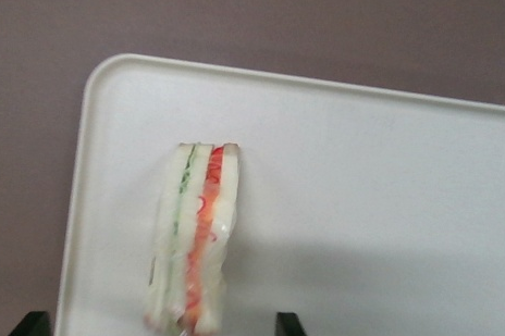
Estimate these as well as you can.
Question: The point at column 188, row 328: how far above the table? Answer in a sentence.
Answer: The point at column 188, row 328 is 100 mm above the table.

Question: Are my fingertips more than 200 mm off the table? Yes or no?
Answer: No

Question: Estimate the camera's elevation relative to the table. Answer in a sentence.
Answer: The lens's height over the table is 325 mm.

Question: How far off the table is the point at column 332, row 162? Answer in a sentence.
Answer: Measured up from the table, the point at column 332, row 162 is at 0 mm.

